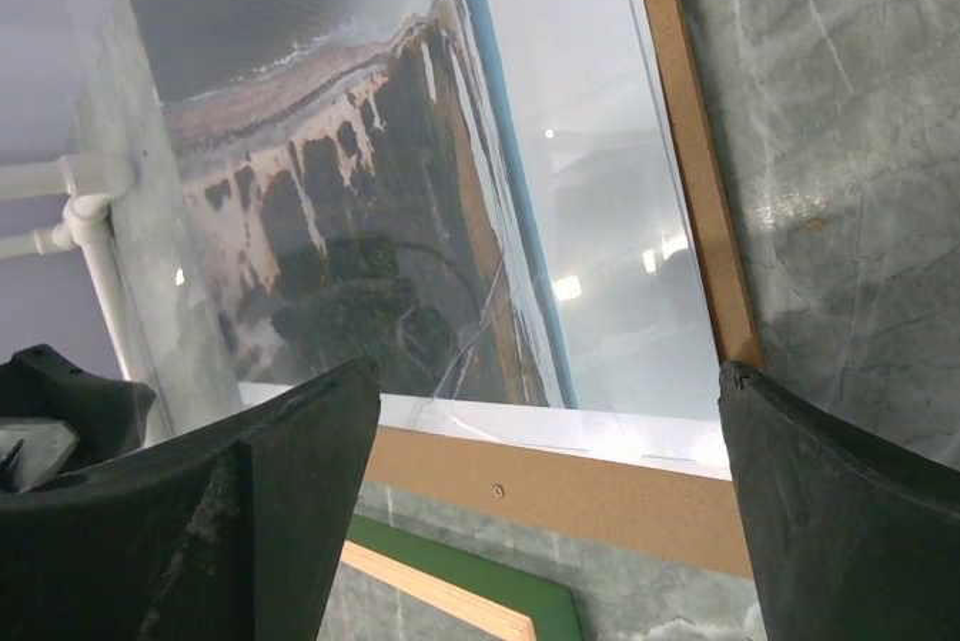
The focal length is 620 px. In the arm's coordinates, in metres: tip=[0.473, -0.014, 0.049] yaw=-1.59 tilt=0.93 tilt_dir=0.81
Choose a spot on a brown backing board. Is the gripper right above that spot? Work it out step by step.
Brown backing board: at (662, 513)
Going straight down, the gripper lands at: (635, 337)
Error right in the picture ≈ 0.011 m
Error up in the picture ≈ -0.053 m
Picture right, in the arm's axes = (cos(yaw), sin(yaw)) = (cos(-1.59), sin(-1.59)) = (-0.019, -1.000)
Picture up, in the arm's axes = (-sin(yaw), cos(yaw)) = (1.000, -0.019)
Move = error right × picture right + error up × picture up = 0.011 × (-0.019, -1.000) + (-0.053) × (1.000, -0.019) = (-0.053, -0.010) m
New position = tip + move = (0.473, -0.014) + (-0.053, -0.010) = (0.420, -0.024) m
Length of the move = √((-0.053)² + (-0.010)²) = 0.054 m
Lined up (within 0.02 m)? 0.054 ≥ 0.02, so no
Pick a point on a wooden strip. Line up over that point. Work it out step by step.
Wooden strip: at (435, 591)
Going straight down, the gripper lands at: (635, 337)
Error right in the picture ≈ -0.092 m
Error up in the picture ≈ -0.138 m
Picture right, in the arm's axes = (cos(yaw), sin(yaw)) = (cos(-1.59), sin(-1.59)) = (-0.019, -1.000)
Picture up, in the arm's axes = (-sin(yaw), cos(yaw)) = (1.000, -0.019)
Move = error right × picture right + error up × picture up = -0.092 × (-0.019, -1.000) + (-0.138) × (1.000, -0.019) = (-0.136, 0.095) m
New position = tip + move = (0.473, -0.014) + (-0.136, 0.095) = (0.337, 0.081) m
Length of the move = √((-0.136)² + 0.095²) = 0.166 m
Already lined up (within 0.02 m)? 0.166 ≥ 0.02, so no
